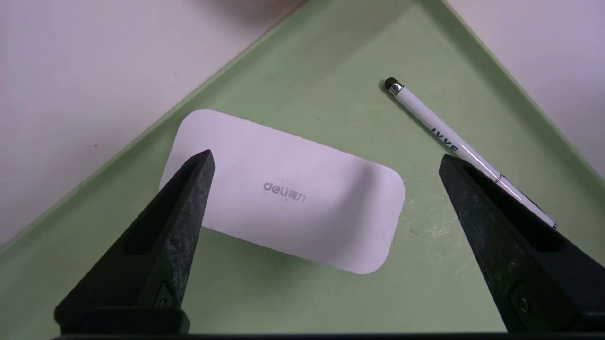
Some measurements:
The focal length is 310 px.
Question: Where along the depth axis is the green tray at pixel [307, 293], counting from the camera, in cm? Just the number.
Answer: 18.6

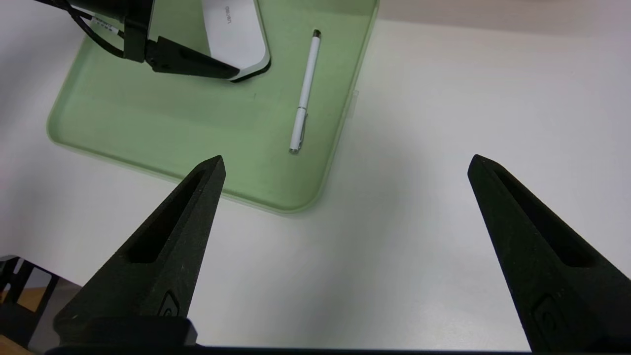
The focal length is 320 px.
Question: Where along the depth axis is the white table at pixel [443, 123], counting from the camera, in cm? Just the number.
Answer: 29.5

